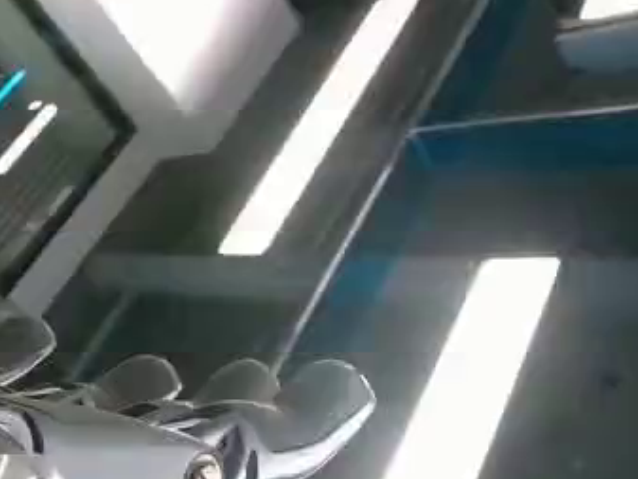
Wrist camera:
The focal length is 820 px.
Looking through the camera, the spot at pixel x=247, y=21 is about 4.287m away.
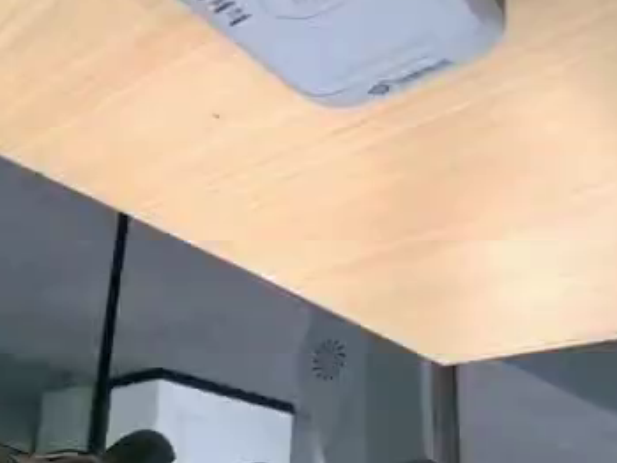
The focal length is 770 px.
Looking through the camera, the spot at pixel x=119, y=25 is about 0.322m away.
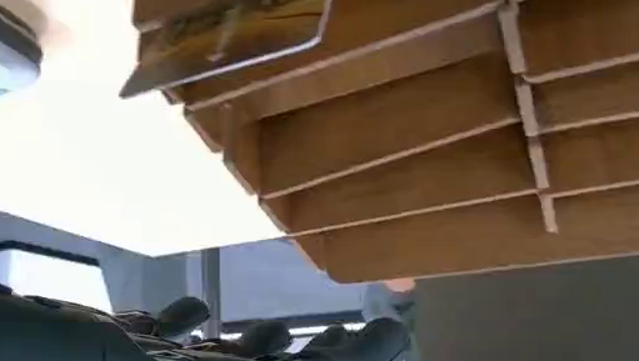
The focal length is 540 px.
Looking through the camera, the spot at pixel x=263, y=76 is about 0.173m away.
